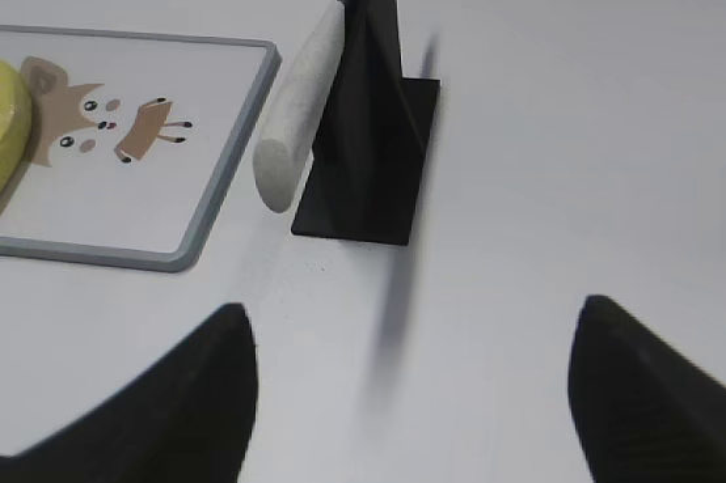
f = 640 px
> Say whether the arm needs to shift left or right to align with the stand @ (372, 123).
left
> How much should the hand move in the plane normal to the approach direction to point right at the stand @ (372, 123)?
left by 0.9 in / down by 1.7 in
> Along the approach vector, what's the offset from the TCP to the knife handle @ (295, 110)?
7.1 in
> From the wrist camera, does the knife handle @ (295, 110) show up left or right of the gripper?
left
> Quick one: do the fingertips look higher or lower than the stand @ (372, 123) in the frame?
lower
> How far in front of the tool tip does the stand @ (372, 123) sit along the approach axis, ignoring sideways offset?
12.0 in
